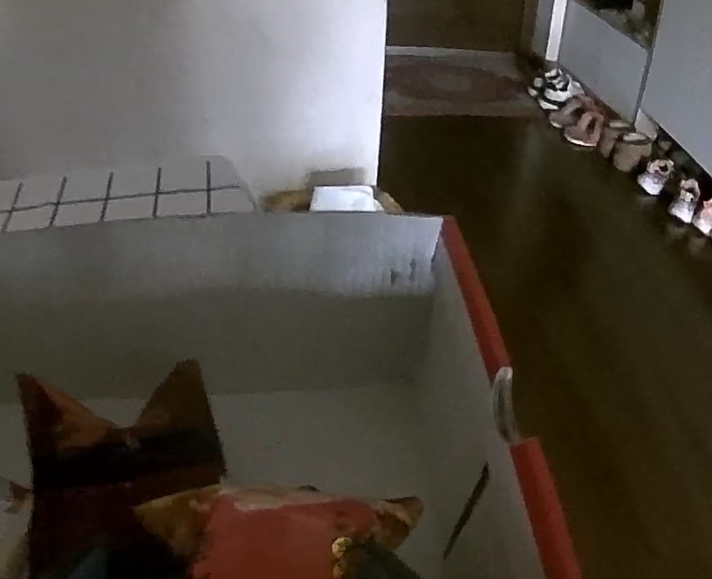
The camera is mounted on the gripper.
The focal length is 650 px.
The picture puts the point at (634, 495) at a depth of 117.1 cm.
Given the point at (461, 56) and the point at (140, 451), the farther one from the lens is the point at (461, 56).
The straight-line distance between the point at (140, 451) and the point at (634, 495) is 119.3 cm.
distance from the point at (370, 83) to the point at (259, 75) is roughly 20.3 cm
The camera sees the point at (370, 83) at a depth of 117.1 cm.
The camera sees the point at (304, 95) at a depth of 116.0 cm.
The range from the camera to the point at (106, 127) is 110.9 cm.
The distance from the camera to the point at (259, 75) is 111.6 cm.
